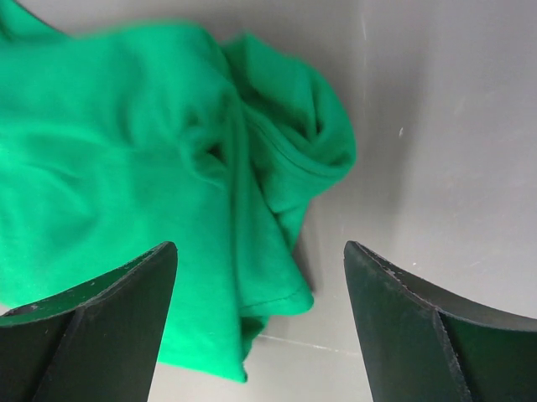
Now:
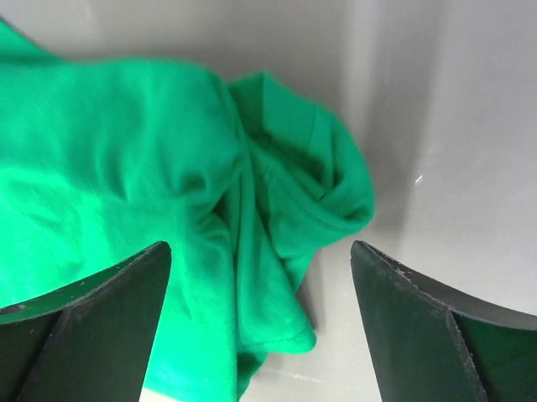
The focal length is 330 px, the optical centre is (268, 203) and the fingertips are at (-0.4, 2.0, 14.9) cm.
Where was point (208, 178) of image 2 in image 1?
[204, 123]
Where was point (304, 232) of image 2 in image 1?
[295, 184]
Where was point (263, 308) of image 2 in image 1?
[260, 261]
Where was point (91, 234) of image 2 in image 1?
[103, 184]
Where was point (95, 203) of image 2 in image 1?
[105, 152]
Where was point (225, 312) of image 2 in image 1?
[224, 267]
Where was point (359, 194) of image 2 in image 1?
[340, 141]
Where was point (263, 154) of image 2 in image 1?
[252, 111]
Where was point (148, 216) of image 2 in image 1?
[154, 163]
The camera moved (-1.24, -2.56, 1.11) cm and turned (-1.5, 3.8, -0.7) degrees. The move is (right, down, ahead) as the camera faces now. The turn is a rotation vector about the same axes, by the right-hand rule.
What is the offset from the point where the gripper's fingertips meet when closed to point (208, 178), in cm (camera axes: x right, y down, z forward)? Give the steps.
Same point in image 1: (204, 123)
Lens distortion: small
Without the rotation = (204, 123) rotated by (1.5, -3.8, 0.7) degrees = (182, 112)
Disparity in y = 112 − 178 = -66 px
Pixels from centre = 112 − 203 = -91 px
Depth = (focal length × move down − pixels from centre × move ahead) / disparity = (330 × (-2.56) − (-91) × 1.11) / (-66) = (-844.8 − (-101.01)) / (-66) = -743.79 / (-66) = 11.3 cm
Right of the camera = (x − centre x) × depth / focal length = (208 − 268) × 11.3 / 330 = -2.1 cm
Down from the camera = (y − centre y) × depth / focal length = (178 − 203) × 11.3 / 330 = -0.9 cm
From the fingertips = (right, down, depth) − fingertips = (-2.1, -0.9, 11.3) − (-0.4, 2.0, 14.9) = (-1.7, -2.9, -3.6) cm
Is that point where the fingertips would close? no
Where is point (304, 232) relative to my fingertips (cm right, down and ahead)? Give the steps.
Same point in image 1: (295, 184)
Lens distortion: small
Without the rotation = (295, 184) rotated by (1.5, -3.8, 0.7) degrees = (273, 176)
Disparity in y = 176 − 232 = -56 px
Pixels from centre = 176 − 203 = -27 px
Depth = (focal length × move down − pixels from centre × move ahead) / disparity = (330 × (-2.56) − (-27) × 1.11) / (-56) = (-844.8 − (-29.97)) / (-56) = -814.83 / (-56) = 14.6 cm
Right of the camera = (x − centre x) × depth / focal length = (304 − 268) × 14.6 / 330 = 1.6 cm
Down from the camera = (y − centre y) × depth / focal length = (232 − 203) × 14.6 / 330 = 1.3 cm
From the fingertips = (right, down, depth) − fingertips = (1.6, 1.3, 14.6) − (-0.4, 2.0, 14.9) = (2.0, -0.7, -0.3) cm
Is that point where the fingertips would close? yes
